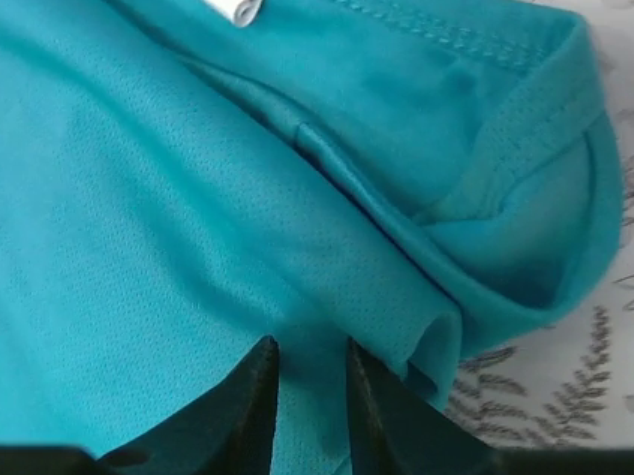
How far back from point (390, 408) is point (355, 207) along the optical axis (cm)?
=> 3.5 centimetres
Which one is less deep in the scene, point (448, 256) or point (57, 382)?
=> Point (448, 256)
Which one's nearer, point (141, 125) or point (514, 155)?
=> Point (514, 155)
